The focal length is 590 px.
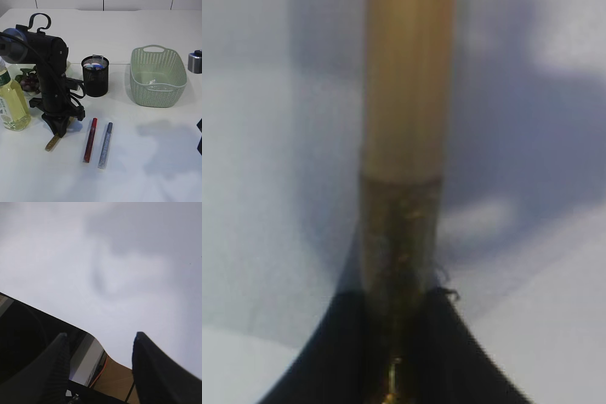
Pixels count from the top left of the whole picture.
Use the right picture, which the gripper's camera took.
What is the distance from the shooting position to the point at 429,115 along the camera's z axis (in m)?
0.095

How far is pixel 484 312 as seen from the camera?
0.409 feet

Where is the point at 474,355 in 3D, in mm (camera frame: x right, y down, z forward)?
(11, 24, 94)

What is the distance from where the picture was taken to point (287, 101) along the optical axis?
98 mm

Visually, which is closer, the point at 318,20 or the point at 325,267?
the point at 318,20

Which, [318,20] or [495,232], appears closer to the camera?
[318,20]

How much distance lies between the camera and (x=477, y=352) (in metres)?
0.095

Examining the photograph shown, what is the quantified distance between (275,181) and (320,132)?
1.2 centimetres

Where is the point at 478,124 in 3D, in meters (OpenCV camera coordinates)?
(0.013, -0.013, 0.103)

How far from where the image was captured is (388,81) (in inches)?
3.63

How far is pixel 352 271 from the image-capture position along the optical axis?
0.116m

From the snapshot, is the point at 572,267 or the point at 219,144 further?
the point at 572,267

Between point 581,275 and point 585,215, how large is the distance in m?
0.014

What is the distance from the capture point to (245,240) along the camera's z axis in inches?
4.35

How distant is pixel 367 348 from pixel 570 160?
5.0 cm

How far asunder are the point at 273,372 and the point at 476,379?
5.7cm

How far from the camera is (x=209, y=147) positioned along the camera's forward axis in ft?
0.329
